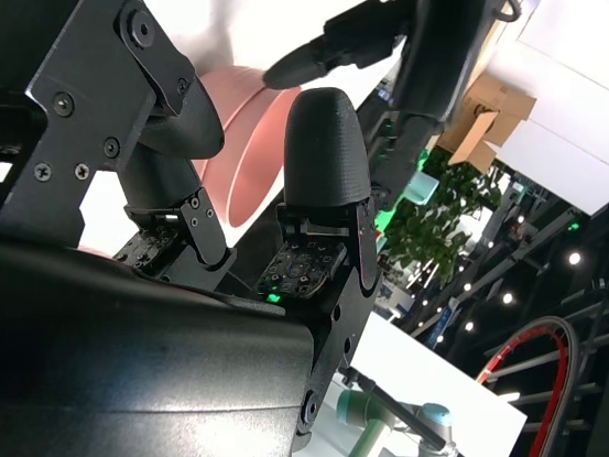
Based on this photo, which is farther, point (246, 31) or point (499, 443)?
point (499, 443)

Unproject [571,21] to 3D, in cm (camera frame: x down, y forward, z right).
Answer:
(-89.0, 177.9, 114.4)

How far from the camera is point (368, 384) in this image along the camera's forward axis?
3.495ft

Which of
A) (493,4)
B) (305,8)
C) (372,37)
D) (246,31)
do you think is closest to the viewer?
(493,4)

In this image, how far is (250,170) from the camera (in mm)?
402

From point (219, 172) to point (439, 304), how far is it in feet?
16.445

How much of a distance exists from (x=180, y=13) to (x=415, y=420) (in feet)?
3.552

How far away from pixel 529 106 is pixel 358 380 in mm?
1761

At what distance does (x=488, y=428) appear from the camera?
1.940 m

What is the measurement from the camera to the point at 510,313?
15.363 ft

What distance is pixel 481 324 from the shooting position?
479.0cm

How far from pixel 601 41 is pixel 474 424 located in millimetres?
1783

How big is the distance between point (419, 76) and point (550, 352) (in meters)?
4.856

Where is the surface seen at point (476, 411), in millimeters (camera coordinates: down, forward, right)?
(848, 1974, 795)

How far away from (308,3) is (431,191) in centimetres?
79.5

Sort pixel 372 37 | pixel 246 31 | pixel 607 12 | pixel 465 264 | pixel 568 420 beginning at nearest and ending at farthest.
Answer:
pixel 372 37 → pixel 246 31 → pixel 607 12 → pixel 568 420 → pixel 465 264

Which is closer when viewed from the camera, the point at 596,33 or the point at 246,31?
the point at 246,31

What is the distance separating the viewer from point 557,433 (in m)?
3.576

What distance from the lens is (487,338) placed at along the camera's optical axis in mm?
4768

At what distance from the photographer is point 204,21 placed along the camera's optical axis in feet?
0.975

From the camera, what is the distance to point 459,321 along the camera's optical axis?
4.877 meters

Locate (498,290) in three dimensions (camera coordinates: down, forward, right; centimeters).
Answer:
(68.6, 472.1, 215.2)
